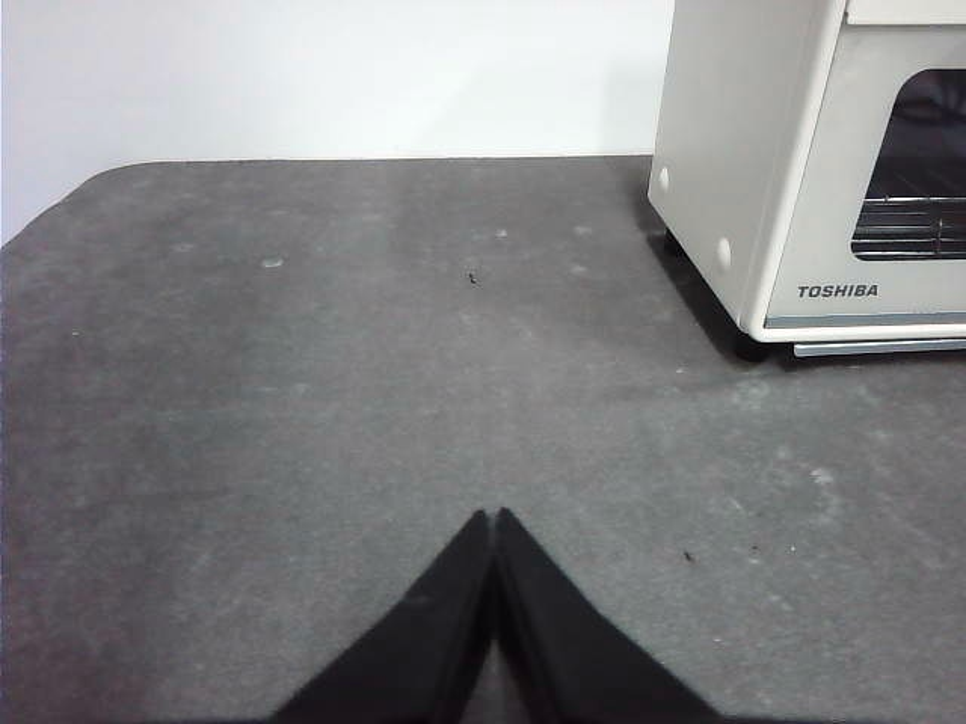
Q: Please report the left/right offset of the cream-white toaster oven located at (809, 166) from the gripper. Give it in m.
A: right by 0.141 m
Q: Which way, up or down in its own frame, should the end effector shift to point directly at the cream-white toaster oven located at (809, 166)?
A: up
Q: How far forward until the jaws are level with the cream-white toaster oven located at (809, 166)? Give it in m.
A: ~0.217 m
